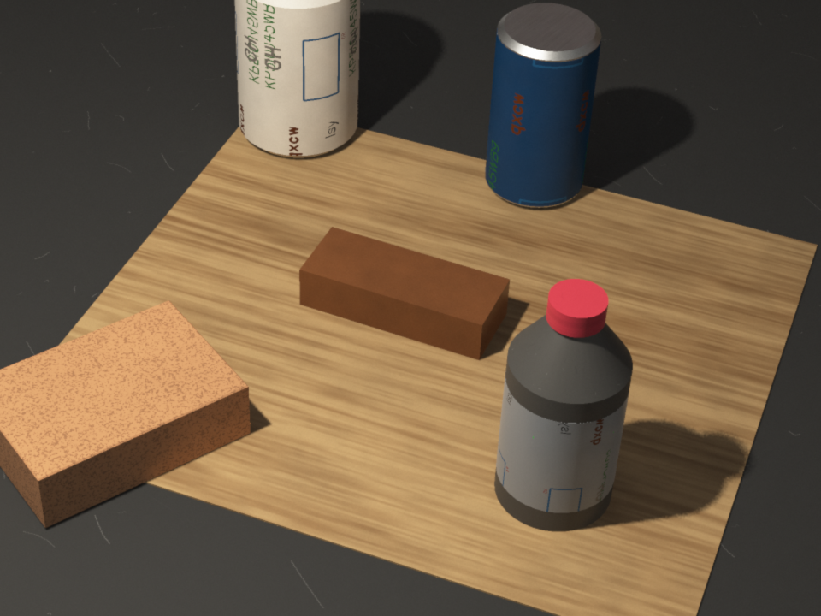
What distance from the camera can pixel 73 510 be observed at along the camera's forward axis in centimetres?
89.9

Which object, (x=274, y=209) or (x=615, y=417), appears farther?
(x=274, y=209)

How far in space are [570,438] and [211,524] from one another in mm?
199

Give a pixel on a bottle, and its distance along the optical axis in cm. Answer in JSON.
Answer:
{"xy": [563, 412], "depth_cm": 84.8}

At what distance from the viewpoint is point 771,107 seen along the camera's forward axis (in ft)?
4.020

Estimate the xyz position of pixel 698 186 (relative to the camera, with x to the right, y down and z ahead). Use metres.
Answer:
(0.196, -0.083, 1.149)

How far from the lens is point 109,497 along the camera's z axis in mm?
911

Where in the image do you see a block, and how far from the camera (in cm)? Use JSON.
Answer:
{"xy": [404, 293], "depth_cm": 100.8}

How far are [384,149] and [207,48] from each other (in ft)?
0.595

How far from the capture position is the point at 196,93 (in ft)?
3.972

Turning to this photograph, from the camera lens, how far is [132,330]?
95.9 cm

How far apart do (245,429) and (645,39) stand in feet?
1.686

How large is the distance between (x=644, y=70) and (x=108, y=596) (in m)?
0.606

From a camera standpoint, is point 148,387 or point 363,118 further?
point 363,118

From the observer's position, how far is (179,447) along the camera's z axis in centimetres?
92.3

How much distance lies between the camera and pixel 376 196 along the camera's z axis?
1.125m

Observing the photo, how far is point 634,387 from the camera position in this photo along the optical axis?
994mm

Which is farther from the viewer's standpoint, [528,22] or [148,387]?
[528,22]

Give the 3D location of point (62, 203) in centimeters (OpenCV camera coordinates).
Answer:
(-22.8, -6.9, 110.9)
